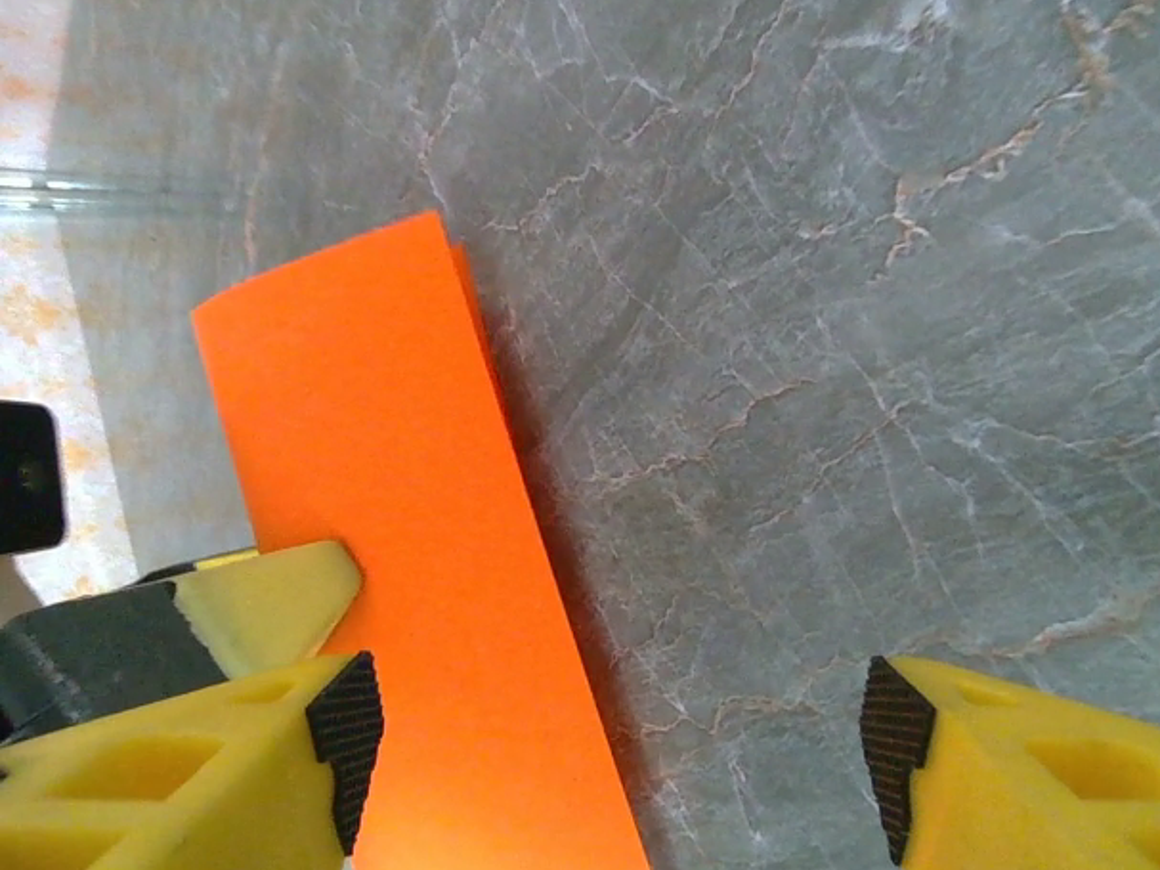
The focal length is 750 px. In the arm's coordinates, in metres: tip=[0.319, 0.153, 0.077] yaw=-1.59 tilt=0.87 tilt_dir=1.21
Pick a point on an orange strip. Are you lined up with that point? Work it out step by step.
Orange strip: at (346, 368)
Going straight down, the gripper lands at: (873, 565)
Gap right in the picture ≈ -0.129 m
Gap up in the picture ≈ 0.026 m
Picture right, in the arm's axes = (cos(yaw), sin(yaw)) = (cos(-1.59), sin(-1.59)) = (-0.019, -1.000)
Picture up, in the arm's axes = (-sin(yaw), cos(yaw)) = (1.000, -0.019)
Move = gap right * picture right + gap up * picture up = -0.129 * (-0.019, -1.000) + 0.026 * (1.000, -0.019) = (0.028, 0.129) m
Goal = tip + move = (0.319, 0.153) + (0.028, 0.129) = (0.347, 0.282) m
Distance to move = sqrt(0.028^2 + 0.129^2) = 0.132 m
Lined up (within 0.02 m)? 0.132 >= 0.02, so no
